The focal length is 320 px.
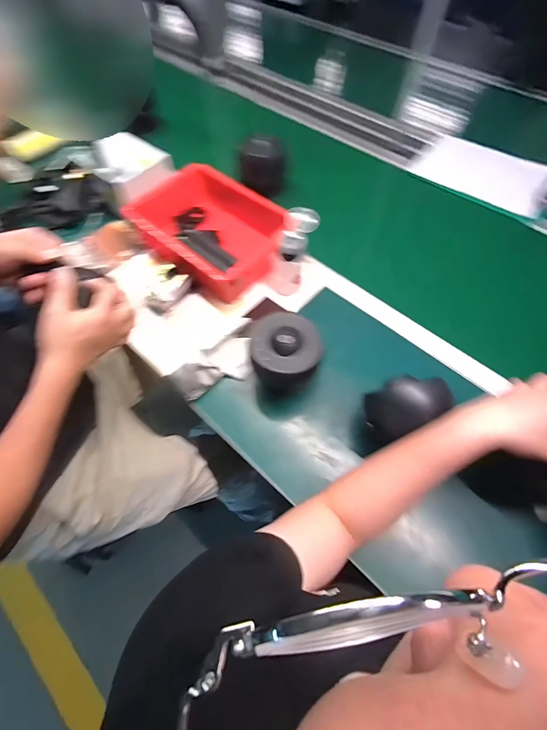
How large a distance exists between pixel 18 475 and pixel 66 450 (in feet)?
0.55

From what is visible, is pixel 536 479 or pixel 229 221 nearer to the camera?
pixel 536 479

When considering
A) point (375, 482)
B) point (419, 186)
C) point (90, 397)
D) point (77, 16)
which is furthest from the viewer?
point (77, 16)

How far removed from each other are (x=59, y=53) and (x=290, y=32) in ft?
3.26

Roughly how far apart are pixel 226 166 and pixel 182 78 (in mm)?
308

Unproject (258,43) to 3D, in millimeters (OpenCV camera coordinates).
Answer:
(-68, -1451, 1443)

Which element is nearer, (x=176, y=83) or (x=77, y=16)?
(x=176, y=83)

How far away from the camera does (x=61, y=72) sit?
1.39 m

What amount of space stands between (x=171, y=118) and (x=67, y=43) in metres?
0.63

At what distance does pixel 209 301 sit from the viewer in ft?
2.08

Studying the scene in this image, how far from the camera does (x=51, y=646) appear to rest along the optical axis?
0.96 meters

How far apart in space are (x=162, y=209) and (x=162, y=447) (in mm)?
519

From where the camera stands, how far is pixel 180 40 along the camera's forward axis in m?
1.04

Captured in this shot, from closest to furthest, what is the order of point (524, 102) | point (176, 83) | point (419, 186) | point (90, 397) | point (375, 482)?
1. point (375, 482)
2. point (90, 397)
3. point (419, 186)
4. point (524, 102)
5. point (176, 83)

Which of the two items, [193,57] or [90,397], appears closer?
[90,397]

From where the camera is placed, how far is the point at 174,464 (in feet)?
1.97

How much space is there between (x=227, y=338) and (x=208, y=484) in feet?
0.98

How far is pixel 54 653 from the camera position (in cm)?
96.1

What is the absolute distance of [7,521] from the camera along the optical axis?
342mm

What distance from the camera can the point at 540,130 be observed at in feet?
3.36

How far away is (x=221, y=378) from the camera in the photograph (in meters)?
0.55

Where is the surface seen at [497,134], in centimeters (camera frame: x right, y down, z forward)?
(78.2, -80.3, 111.5)

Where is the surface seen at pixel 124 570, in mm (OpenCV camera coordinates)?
(-480, 661, 1029)
